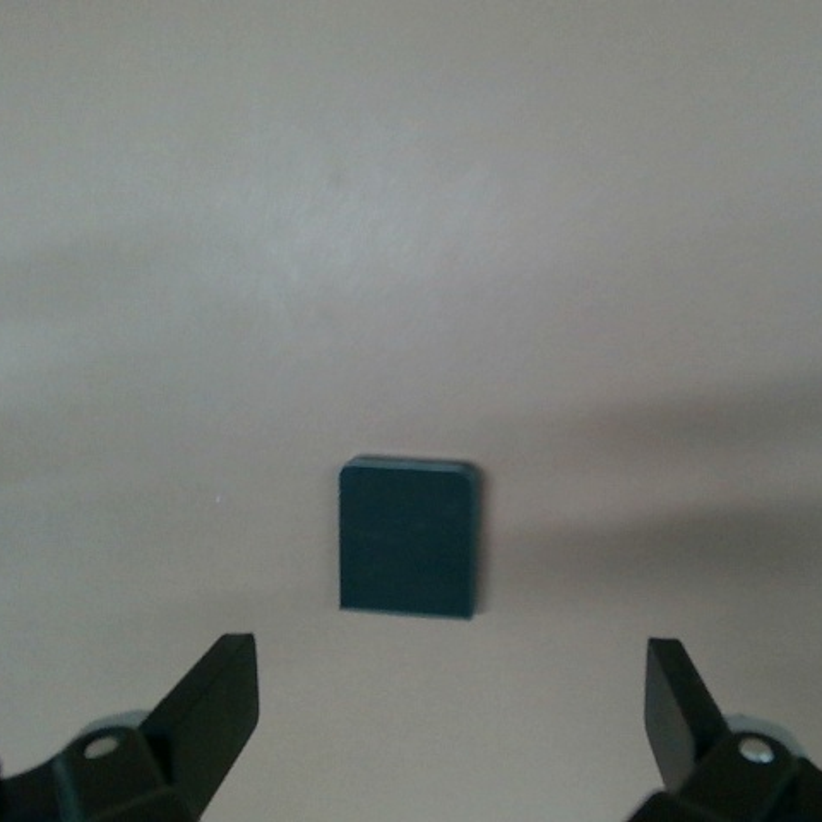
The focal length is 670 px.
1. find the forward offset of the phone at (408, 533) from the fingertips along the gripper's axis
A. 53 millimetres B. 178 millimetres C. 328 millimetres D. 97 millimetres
B. 178 millimetres
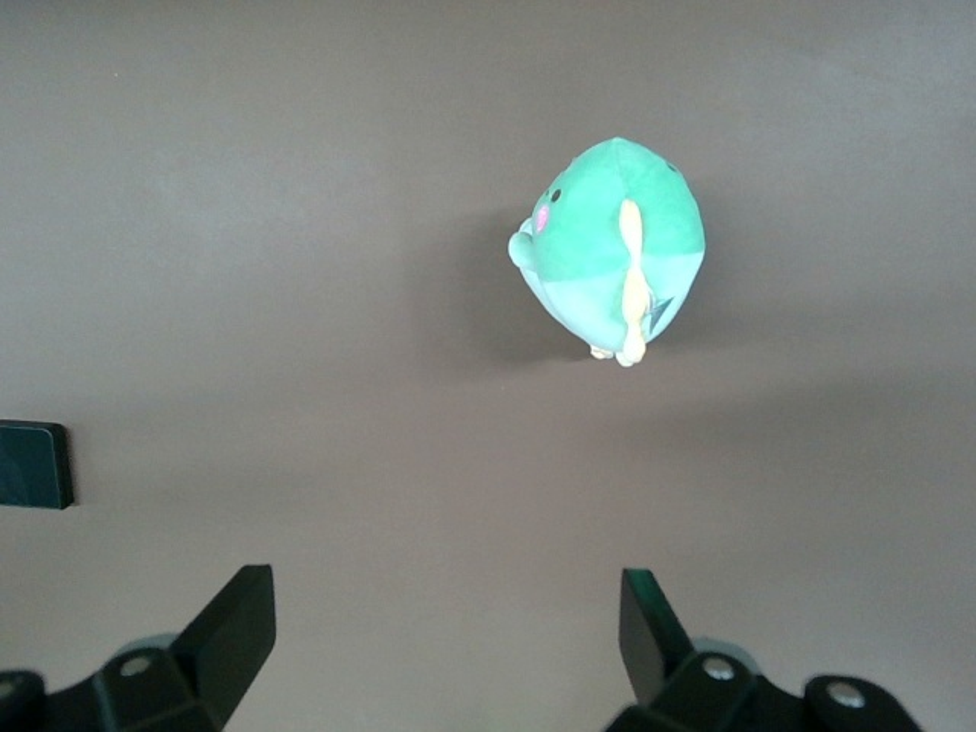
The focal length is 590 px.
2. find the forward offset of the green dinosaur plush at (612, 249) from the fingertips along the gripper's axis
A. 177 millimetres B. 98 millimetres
A. 177 millimetres
